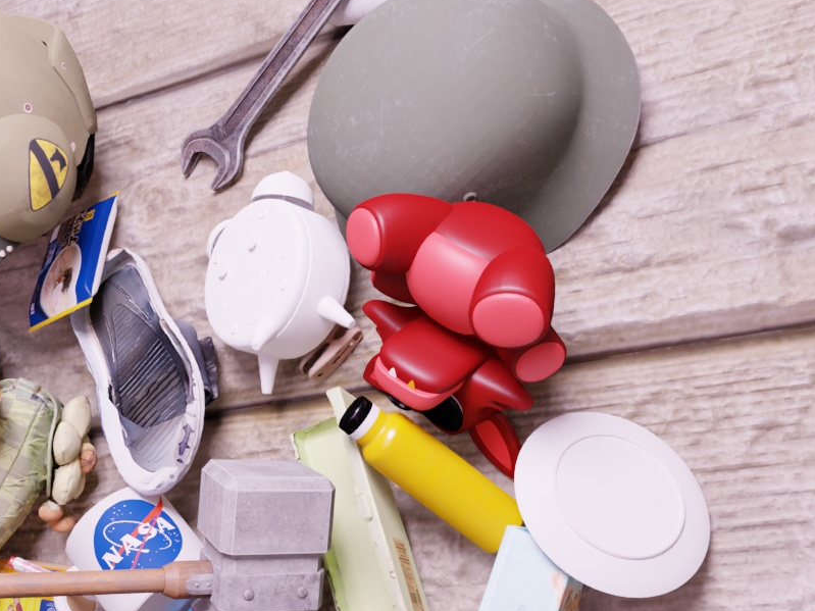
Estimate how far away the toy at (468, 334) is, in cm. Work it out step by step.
Edge pixels: (498, 206), (498, 470)
Real size ≈ 18.4 cm
Apparent size = 470 − 206 = 264 px
Focal length ≈ 940 px
Depth = focal length × real size / apparent size = 940 × 18.4 / 264 = 65.5 cm
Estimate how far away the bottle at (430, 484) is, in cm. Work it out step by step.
Edge pixels: (345, 409), (505, 530)
Real size ≈ 14.2 cm
Apparent size = √((505 − 345)² + (530 − 409)²) = 201 px
Depth = focal length × real size / apparent size = 940 × 14.2 / 201 = 66.4 cm
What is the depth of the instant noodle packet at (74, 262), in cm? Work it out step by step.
Edge pixels: (116, 195), (31, 330)
Real size ≈ 15.1 cm
Apparent size = √((116 − 31)² + (330 − 195)²) = 160 px
Depth = focal length × real size / apparent size = 940 × 15.1 / 160 = 88.7 cm
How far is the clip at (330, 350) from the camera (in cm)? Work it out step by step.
Edge pixels: (306, 376), (359, 327)
Real size ≈ 6.0 cm
Apparent size = √((359 − 306)² + (376 − 327)²) = 72 px
Depth = focal length × real size / apparent size = 940 × 6.0 / 72 = 78.3 cm
